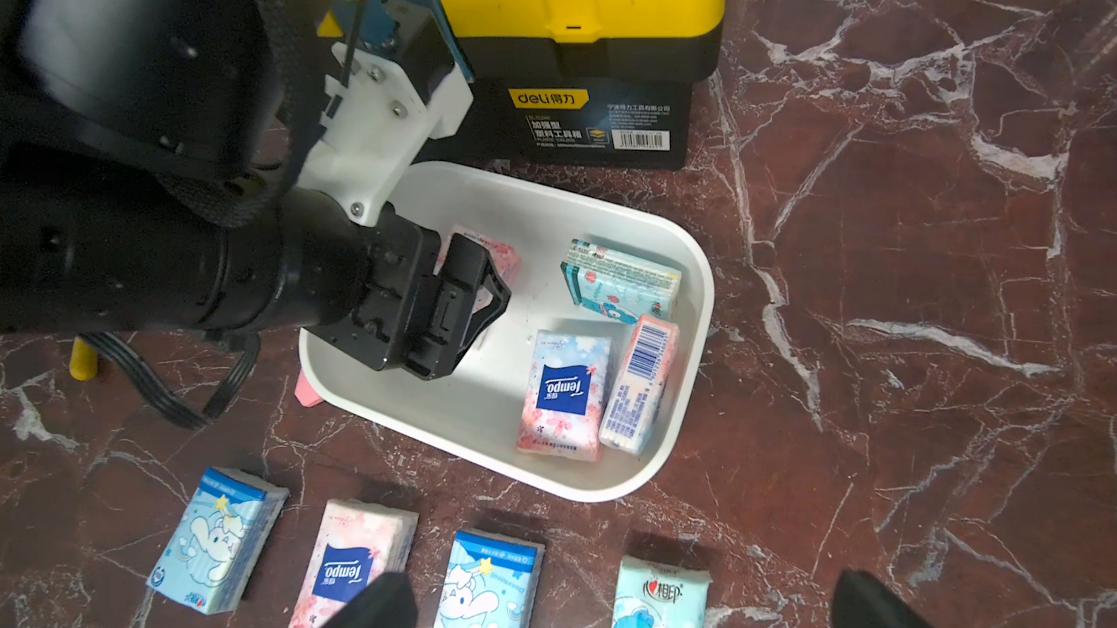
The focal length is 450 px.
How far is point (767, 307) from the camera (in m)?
0.323
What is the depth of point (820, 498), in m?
0.285
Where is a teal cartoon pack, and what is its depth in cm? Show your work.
Pixel: (206, 562)
Edges: (179, 522), (256, 557)
Apparent span = sqrt((256 - 179)^2 + (557 - 522)^2) = 85 px
Real span: about 5.3 cm
Depth = focal length * real span / apparent span = 450 * 5.3 / 85 = 28.1 cm
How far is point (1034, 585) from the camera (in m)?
0.260
